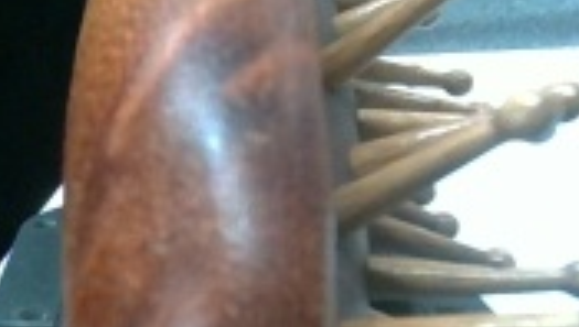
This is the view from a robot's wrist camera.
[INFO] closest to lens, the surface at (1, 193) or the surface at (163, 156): the surface at (163, 156)
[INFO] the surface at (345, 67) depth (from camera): 2.9 in
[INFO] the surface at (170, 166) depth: 2.4 in
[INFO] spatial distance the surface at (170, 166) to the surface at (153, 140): 0.1 in
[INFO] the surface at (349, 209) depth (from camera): 2.7 in
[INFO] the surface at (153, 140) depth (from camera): 2.4 in
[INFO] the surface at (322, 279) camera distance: 2.3 in
